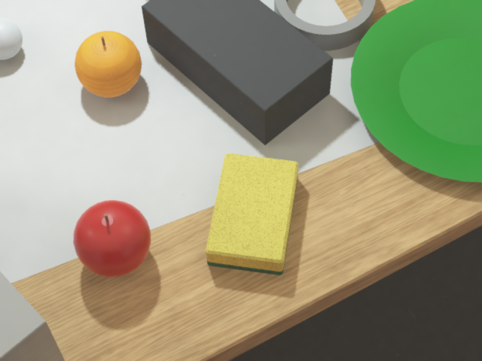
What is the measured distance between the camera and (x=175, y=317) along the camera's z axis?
2.613ft

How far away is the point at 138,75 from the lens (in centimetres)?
89.2

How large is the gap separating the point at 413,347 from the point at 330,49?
62.8cm

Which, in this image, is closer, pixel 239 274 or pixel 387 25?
pixel 239 274

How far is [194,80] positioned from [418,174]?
22.4 centimetres

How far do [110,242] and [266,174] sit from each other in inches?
5.90

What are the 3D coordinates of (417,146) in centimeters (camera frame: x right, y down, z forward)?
(15.6, -3.0, 86.3)

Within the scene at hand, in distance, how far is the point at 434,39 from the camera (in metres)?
0.934

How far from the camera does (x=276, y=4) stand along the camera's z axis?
3.069 ft

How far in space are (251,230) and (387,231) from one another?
0.119 meters

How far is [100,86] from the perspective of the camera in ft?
2.876

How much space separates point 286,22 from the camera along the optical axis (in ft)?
2.901

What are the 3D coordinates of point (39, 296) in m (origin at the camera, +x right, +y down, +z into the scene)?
(-0.166, 0.096, 0.808)

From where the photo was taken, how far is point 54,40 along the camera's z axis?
0.949m

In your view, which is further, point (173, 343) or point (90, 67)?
point (90, 67)

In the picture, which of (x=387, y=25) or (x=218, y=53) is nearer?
(x=218, y=53)

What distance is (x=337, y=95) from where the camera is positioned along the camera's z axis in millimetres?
908
